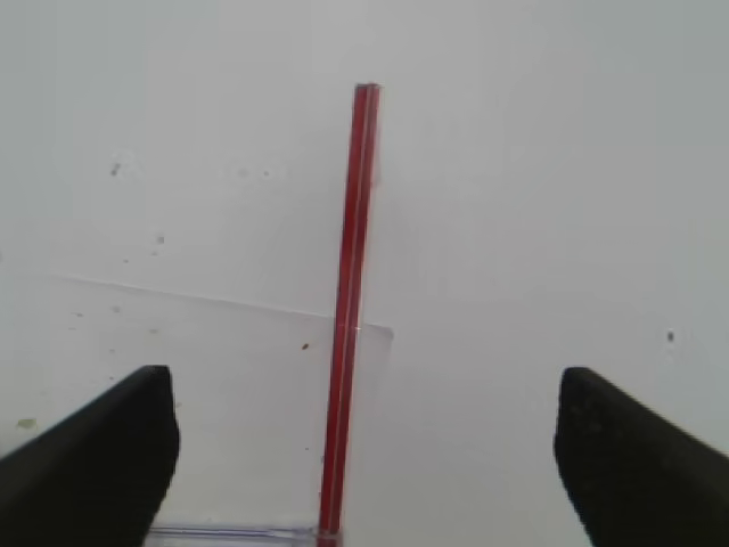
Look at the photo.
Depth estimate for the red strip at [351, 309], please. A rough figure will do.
The red strip at [351, 309] sits about 0.25 metres away.
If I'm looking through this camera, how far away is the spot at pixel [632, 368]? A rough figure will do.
The spot at pixel [632, 368] sits about 0.27 metres away.
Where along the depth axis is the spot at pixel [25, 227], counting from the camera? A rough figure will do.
Depth: 0.24 metres.
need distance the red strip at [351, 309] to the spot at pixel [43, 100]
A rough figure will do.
Straight line: 0.16 metres.
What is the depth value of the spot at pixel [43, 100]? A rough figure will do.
It's 0.23 metres away.
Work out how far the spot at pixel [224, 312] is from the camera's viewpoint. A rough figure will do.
The camera is 0.25 metres from the spot at pixel [224, 312].
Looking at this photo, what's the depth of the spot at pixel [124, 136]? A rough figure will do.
Roughly 0.23 metres.
